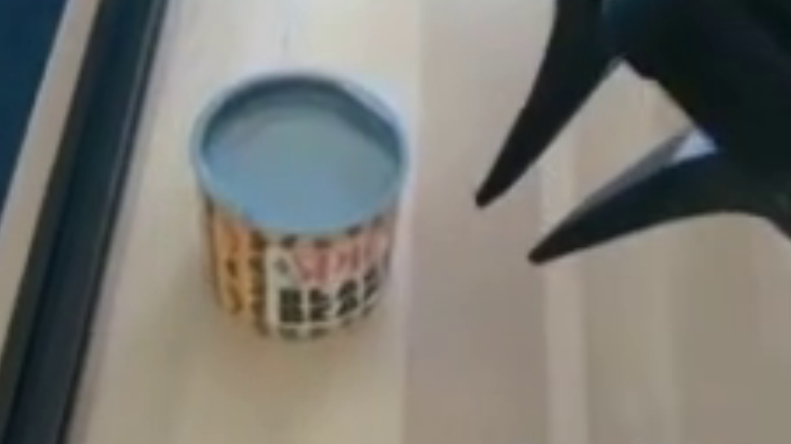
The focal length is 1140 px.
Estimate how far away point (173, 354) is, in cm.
36.3
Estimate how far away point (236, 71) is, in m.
0.43
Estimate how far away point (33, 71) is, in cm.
88.8
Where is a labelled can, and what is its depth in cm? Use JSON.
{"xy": [306, 225], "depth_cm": 33.2}
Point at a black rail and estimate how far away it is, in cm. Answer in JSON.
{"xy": [75, 187], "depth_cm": 37.7}
